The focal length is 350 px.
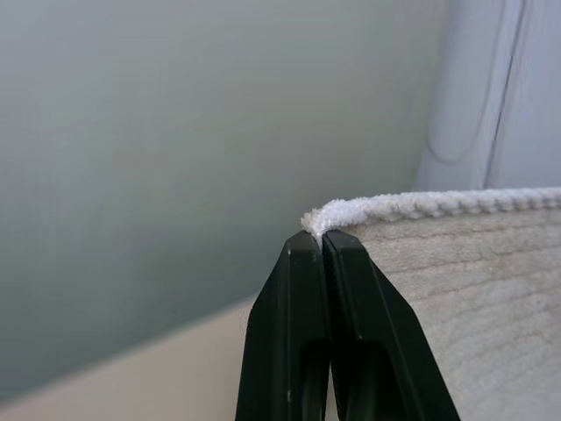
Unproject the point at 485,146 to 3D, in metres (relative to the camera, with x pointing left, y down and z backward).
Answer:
(-0.464, -0.149, -0.775)

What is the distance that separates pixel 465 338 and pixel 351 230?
0.255 ft

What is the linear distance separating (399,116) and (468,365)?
2.427 feet

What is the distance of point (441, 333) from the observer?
0.13 metres

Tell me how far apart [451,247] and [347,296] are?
0.240ft

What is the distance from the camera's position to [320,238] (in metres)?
0.09

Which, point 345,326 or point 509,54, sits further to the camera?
point 509,54

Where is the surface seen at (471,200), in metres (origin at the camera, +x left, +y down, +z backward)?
(-0.066, -0.004, -0.119)

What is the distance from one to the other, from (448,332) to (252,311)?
9.8cm

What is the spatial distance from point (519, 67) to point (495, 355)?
77.4 cm

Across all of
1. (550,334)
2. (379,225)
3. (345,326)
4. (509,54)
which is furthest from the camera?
(509,54)

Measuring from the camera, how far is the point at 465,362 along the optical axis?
0.14 metres

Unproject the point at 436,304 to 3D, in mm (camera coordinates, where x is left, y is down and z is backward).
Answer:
(-58, 34, -126)

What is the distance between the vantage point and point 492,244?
132 millimetres

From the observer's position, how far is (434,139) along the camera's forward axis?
859 mm

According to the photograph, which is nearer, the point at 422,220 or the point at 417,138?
the point at 422,220

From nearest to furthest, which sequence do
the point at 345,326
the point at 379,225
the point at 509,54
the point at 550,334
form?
the point at 345,326 < the point at 379,225 < the point at 550,334 < the point at 509,54

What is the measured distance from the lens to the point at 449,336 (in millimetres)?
133

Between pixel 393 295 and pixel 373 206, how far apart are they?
38 millimetres

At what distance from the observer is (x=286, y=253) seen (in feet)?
0.25

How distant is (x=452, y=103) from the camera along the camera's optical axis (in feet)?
2.66

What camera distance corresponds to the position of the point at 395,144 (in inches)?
31.99

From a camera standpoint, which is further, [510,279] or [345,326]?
[510,279]
